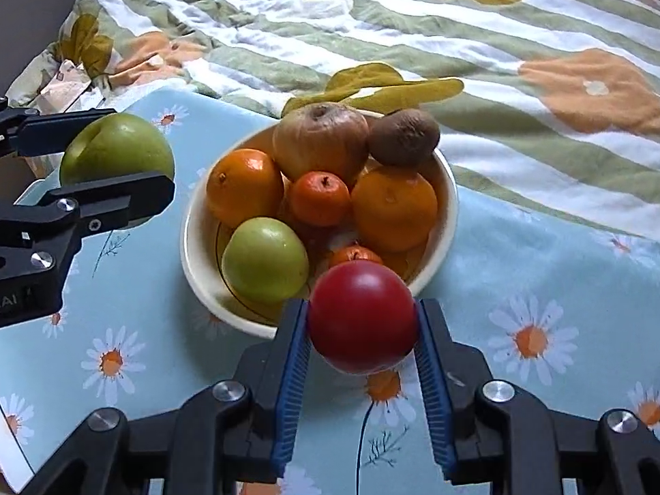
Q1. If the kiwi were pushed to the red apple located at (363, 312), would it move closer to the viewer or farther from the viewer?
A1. Closer.

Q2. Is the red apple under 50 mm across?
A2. Yep.

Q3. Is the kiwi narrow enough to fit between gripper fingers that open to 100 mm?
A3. Yep.

